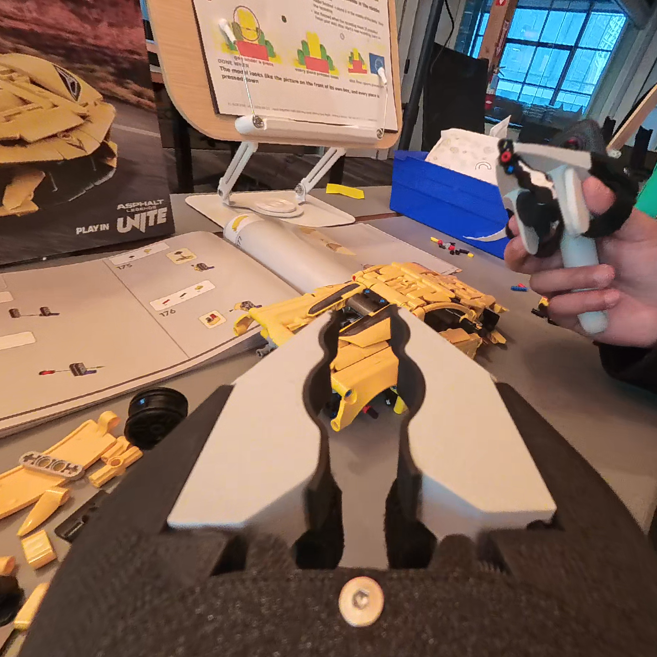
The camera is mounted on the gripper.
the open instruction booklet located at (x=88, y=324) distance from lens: 12.1 inches
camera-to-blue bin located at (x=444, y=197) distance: 24.3 inches
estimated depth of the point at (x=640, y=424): 11.0 inches
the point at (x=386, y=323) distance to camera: 10.0 inches
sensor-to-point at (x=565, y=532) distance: 2.2 inches
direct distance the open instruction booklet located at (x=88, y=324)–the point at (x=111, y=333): 0.8 inches
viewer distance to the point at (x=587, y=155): 9.5 inches
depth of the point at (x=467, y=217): 23.4 inches
